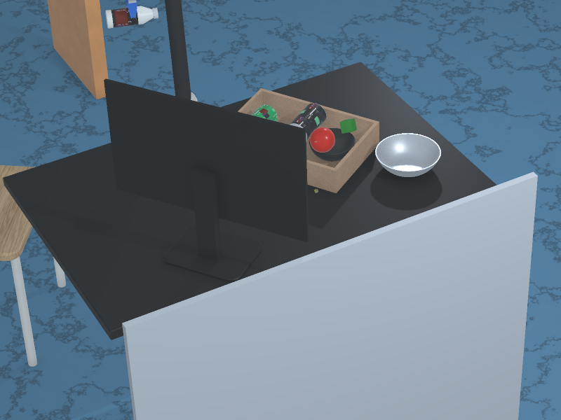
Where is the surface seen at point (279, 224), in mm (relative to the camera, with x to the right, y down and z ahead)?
(-3, 36, 4059)

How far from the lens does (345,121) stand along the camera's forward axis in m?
4.531

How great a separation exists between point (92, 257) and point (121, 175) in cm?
22.9

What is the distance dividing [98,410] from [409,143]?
1.251 metres

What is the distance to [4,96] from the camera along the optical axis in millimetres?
6279

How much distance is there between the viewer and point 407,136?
14.914ft

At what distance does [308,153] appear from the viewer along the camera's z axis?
4570mm

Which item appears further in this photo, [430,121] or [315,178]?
[430,121]

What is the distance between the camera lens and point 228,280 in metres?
4.139

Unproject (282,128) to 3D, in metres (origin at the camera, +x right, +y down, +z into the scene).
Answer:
(0.004, -0.193, 3.872)

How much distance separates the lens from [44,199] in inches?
174.95

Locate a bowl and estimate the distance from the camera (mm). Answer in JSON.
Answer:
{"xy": [407, 154], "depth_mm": 4544}

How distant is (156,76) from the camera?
6355 millimetres

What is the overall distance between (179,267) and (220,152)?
1.182 feet

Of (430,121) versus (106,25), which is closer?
(430,121)

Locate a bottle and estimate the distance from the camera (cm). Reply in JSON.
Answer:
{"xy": [125, 18], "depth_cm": 459.3}

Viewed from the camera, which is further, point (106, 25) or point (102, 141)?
point (106, 25)

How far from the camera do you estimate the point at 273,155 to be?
3.936m

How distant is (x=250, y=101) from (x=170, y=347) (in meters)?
0.981
